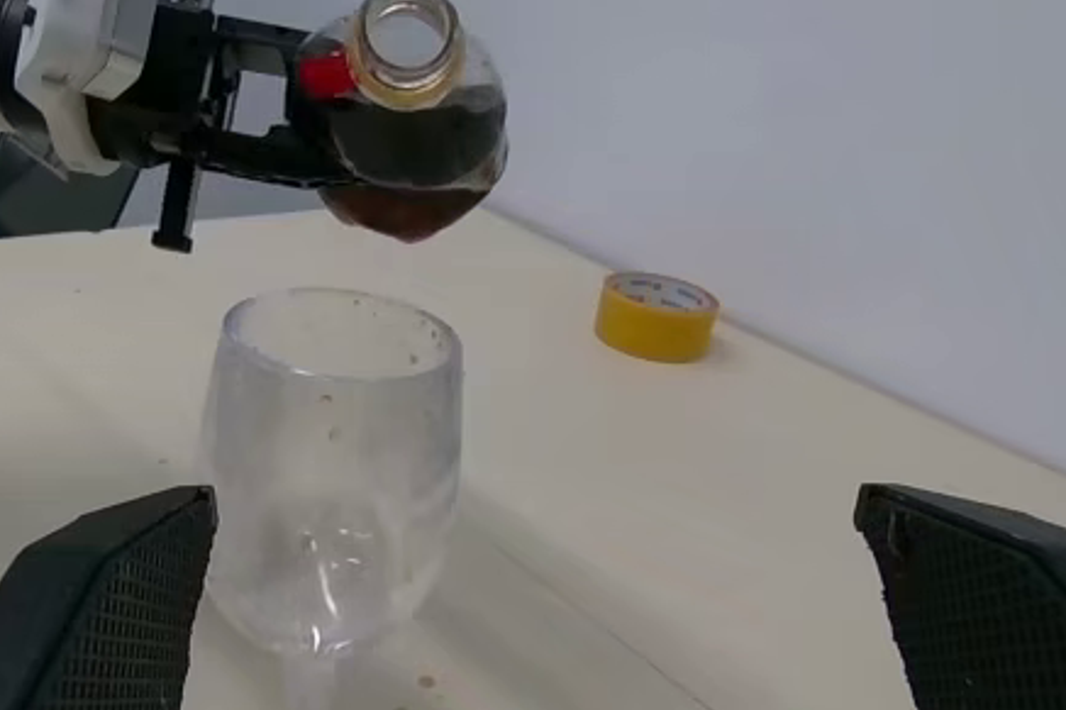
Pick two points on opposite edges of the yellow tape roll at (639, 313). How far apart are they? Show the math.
True size ≈ 8.3 cm
Edges: (599, 303), (710, 331)
Apparent size = √((710 - 599)² + (331 - 303)²) = 114 px
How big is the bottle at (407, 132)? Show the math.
True size ≈ 7.0 cm
Edges: (331, 23), (465, 213)
Apparent size = √((465 - 331)² + (213 - 23)²) = 232 px
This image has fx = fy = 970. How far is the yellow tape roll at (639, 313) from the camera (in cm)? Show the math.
Distance = focal length · true size / apparent size = 970 · 8.3 / 114 = 70.6 cm
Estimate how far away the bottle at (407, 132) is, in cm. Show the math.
Distance = focal length · true size / apparent size = 970 · 7.0 / 232 = 29.3 cm
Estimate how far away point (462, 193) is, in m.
0.306
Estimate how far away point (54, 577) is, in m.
0.073
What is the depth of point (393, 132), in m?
0.281
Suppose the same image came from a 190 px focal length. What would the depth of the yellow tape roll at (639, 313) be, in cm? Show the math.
Distance = focal length · true size / apparent size = 190 · 8.3 / 114 = 13.8 cm
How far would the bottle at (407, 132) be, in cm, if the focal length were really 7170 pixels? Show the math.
Distance = focal length · true size / apparent size = 7170 · 7.0 / 232 = 216.3 cm
